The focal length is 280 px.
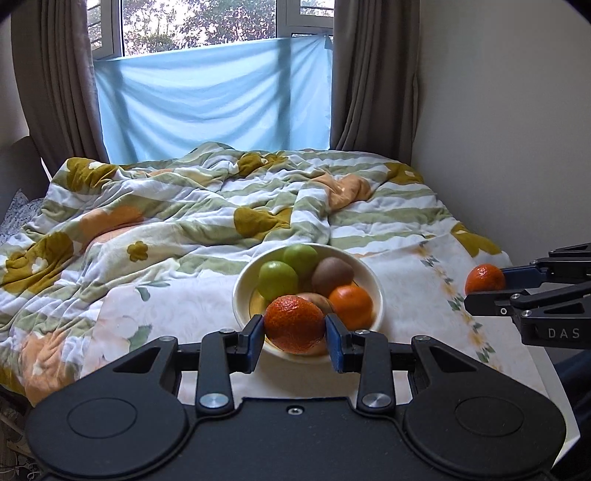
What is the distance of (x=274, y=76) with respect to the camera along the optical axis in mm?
1191

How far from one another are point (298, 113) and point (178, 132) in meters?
0.658

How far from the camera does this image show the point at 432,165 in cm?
113.8

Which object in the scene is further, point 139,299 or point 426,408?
point 139,299

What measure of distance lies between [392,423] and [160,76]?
1.566 meters

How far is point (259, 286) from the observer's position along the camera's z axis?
1.146ft

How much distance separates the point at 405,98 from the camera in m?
1.128

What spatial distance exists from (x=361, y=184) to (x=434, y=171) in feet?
1.573

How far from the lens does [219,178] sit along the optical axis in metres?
1.009

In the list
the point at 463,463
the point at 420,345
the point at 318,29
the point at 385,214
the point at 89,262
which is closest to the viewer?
the point at 463,463

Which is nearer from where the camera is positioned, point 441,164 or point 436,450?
point 436,450

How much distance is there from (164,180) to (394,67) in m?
1.174

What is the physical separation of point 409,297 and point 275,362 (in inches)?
8.46

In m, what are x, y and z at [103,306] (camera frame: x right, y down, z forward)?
(-0.300, 0.074, 0.349)

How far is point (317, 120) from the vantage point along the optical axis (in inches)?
54.89

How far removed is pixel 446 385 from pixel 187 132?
60.95 inches

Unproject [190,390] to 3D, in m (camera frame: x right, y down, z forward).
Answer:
(-0.120, 0.149, 0.272)

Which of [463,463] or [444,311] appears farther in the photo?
[444,311]

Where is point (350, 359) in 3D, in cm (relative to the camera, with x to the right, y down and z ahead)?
(2.1, 3.8, 9.9)

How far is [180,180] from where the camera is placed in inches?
34.65

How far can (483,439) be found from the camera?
3.9 cm

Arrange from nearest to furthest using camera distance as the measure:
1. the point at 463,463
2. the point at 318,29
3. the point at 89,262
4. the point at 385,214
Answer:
the point at 463,463 < the point at 89,262 < the point at 385,214 < the point at 318,29

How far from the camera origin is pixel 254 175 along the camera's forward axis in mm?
1052
